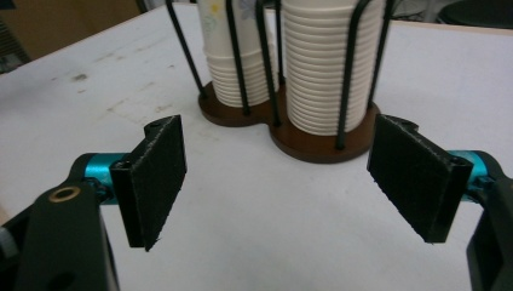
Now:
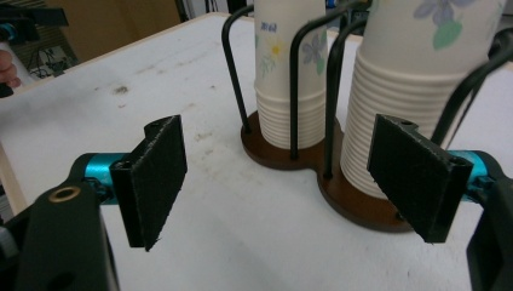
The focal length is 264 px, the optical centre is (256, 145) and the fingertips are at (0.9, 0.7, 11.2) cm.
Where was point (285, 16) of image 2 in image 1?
out of view
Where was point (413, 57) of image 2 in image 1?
out of view
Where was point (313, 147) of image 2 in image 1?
[264, 103]
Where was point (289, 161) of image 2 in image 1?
[243, 118]
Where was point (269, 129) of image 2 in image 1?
[221, 89]
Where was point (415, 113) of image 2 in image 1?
[332, 44]
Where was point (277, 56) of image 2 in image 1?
[217, 14]
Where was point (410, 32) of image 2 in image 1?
out of view
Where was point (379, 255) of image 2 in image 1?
[322, 181]
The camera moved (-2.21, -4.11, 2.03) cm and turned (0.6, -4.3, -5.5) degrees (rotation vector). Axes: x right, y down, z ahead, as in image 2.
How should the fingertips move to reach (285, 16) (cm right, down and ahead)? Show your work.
Match in image 1: out of view, so can't triangulate
Estimated depth ≈ 18.6 cm
Right of the camera = (x − centre x) × depth ÷ focal length = (285 − 256) × 18.6 ÷ 264 = 2.0 cm
Down from the camera = (y − centre y) × depth ÷ focal length = (16 − 145) × 18.6 ÷ 264 = -9.1 cm
From the fingertips = (right, down, depth) − fingertips = (2.0, -9.1, 18.6) − (0.9, 0.7, 11.2) = (1.1, -9.8, 7.4) cm
Between the fingers? no
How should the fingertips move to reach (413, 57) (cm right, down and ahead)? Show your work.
Match in image 1: out of view, so can't triangulate
Estimated depth ≈ 13.8 cm
Right of the camera = (x − centre x) × depth ÷ focal length = (413 − 256) × 13.8 ÷ 264 = 8.2 cm
Down from the camera = (y − centre y) × depth ÷ focal length = (57 − 145) × 13.8 ÷ 264 = -4.6 cm
From the fingertips = (right, down, depth) − fingertips = (8.2, -4.6, 13.8) − (0.9, 0.7, 11.2) = (7.3, -5.3, 2.6) cm
Between the fingers? no
